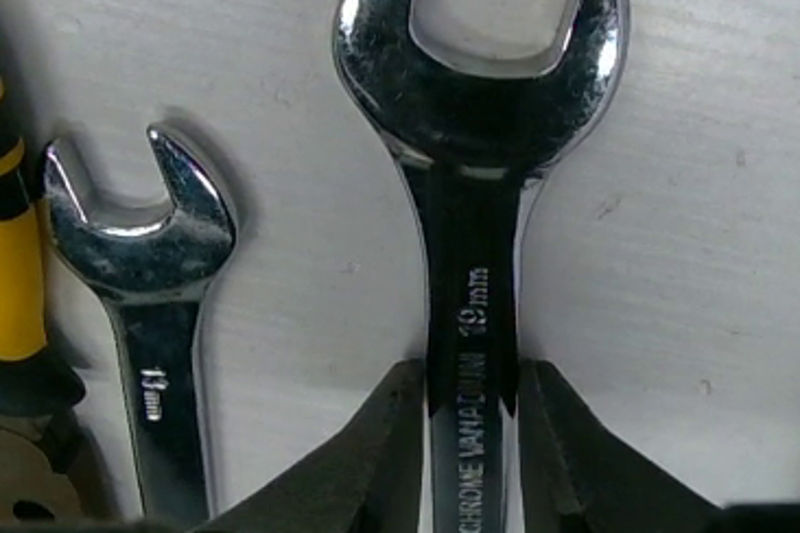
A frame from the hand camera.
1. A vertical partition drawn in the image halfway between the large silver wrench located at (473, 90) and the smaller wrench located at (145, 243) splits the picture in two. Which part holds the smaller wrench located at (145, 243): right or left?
left
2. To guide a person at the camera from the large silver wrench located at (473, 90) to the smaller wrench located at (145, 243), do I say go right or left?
left
